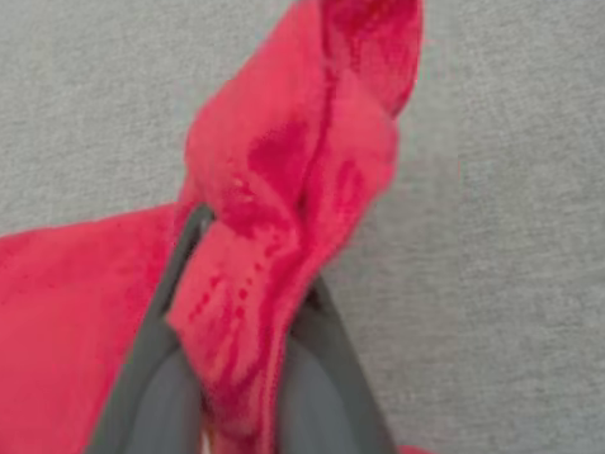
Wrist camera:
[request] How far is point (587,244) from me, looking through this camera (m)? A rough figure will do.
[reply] 0.19 meters
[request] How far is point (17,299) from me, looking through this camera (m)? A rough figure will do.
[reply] 0.21 meters
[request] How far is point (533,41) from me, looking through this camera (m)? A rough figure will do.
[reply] 0.23 meters
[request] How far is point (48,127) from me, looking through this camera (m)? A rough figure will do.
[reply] 0.26 meters
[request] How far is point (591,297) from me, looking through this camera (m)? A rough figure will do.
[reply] 0.19 meters
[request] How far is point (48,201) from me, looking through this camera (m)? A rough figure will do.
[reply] 0.24 meters
